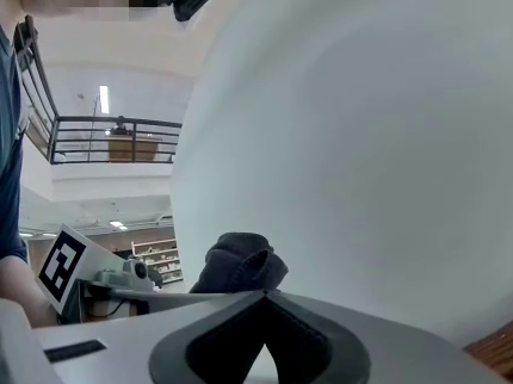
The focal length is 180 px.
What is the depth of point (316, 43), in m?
0.226
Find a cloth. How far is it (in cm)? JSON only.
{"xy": [238, 259], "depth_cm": 14.1}
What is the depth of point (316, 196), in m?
0.257
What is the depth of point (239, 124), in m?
0.396
